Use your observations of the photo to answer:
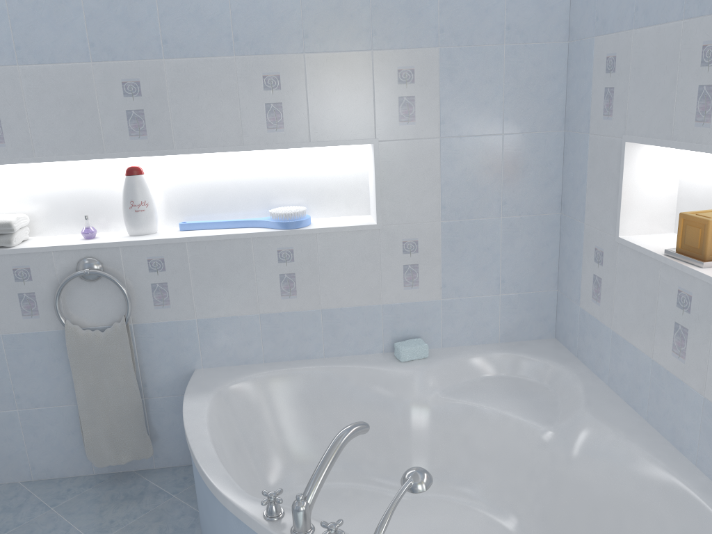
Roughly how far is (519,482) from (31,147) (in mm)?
2144

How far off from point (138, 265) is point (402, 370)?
3.69 feet

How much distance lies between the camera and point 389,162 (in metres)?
2.41

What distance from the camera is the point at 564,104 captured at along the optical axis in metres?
2.42

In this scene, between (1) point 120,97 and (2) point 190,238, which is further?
(2) point 190,238

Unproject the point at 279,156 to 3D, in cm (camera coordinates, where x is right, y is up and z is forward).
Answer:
(-31, 46, 255)

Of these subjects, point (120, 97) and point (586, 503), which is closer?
point (586, 503)

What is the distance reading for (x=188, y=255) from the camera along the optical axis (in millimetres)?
2428

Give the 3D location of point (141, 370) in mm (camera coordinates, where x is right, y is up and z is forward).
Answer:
(-881, -427, 2532)

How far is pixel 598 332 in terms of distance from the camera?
229cm

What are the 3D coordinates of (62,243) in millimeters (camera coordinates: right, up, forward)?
(-1138, 90, 2389)

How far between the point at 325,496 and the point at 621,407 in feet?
3.74

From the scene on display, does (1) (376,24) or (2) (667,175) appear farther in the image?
(1) (376,24)

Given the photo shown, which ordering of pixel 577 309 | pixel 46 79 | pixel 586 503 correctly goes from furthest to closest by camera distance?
1. pixel 577 309
2. pixel 46 79
3. pixel 586 503

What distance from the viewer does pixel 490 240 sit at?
2.54 meters

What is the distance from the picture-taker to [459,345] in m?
2.65

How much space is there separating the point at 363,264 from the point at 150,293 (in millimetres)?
858

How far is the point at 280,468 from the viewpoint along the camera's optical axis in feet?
8.01

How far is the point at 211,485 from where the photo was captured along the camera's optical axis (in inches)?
70.9

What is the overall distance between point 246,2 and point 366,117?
0.59 metres

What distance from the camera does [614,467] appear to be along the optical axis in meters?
1.89

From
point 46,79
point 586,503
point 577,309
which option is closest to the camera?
point 586,503

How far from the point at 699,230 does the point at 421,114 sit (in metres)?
1.08
